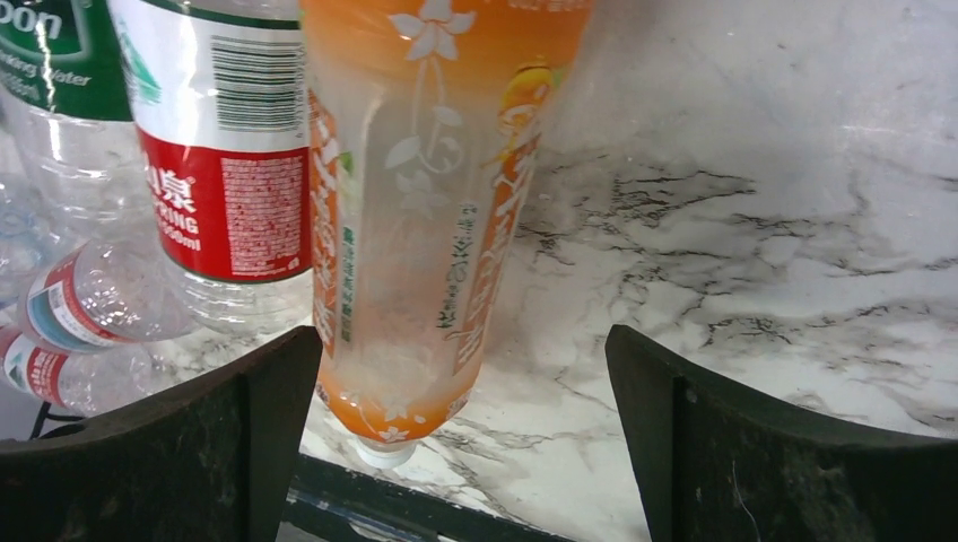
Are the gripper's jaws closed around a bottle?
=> No, the jaws are open with nothing held firmly between them.
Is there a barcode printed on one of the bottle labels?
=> Yes, one of the labels has a barcode on it.
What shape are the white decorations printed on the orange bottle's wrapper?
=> Flowers and leaves
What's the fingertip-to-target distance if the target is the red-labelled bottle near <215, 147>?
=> Straight-line range from the fingertips to the red-labelled bottle near <215, 147>: 8.8 cm.
